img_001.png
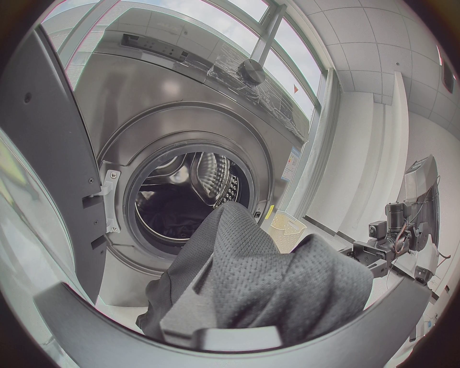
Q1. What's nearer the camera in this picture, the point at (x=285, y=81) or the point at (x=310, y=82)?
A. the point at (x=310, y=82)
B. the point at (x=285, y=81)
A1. B

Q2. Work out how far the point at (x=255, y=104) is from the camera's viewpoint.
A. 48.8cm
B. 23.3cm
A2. B

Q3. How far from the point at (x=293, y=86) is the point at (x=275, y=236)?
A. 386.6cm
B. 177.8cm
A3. B

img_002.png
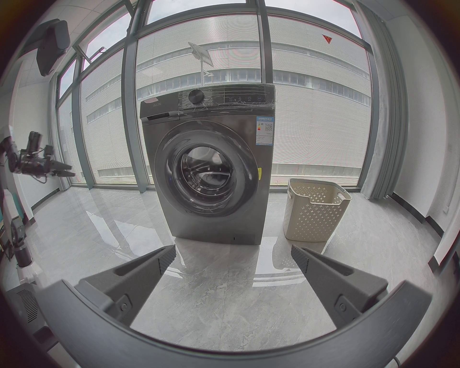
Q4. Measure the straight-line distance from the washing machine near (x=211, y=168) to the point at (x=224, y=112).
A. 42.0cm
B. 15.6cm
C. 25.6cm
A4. C

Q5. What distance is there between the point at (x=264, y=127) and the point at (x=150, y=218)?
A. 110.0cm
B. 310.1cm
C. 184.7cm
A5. A

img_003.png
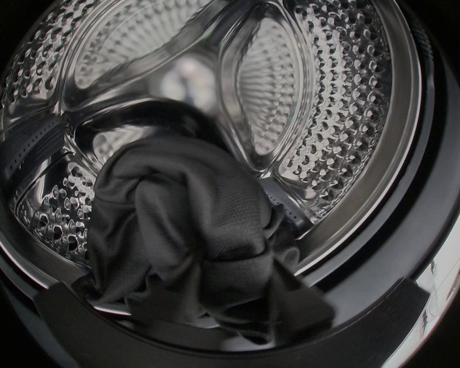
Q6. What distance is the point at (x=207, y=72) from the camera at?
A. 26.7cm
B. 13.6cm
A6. B

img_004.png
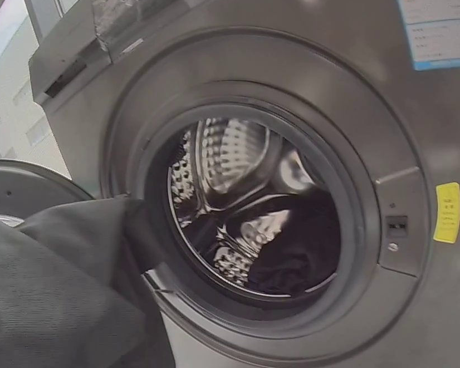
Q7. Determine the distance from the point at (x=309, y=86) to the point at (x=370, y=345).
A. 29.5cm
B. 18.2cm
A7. A

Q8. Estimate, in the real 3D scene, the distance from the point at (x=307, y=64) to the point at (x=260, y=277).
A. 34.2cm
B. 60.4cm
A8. A

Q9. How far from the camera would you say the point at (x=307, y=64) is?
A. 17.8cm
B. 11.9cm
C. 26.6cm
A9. C

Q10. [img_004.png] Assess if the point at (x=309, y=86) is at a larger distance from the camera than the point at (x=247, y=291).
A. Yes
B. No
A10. B

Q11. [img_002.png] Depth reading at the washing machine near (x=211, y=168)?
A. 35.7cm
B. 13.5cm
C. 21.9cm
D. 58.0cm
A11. D

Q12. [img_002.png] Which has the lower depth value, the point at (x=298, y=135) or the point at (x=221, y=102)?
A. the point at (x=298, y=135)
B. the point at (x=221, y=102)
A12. B

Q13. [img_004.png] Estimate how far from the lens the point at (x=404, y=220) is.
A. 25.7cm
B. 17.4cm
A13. A

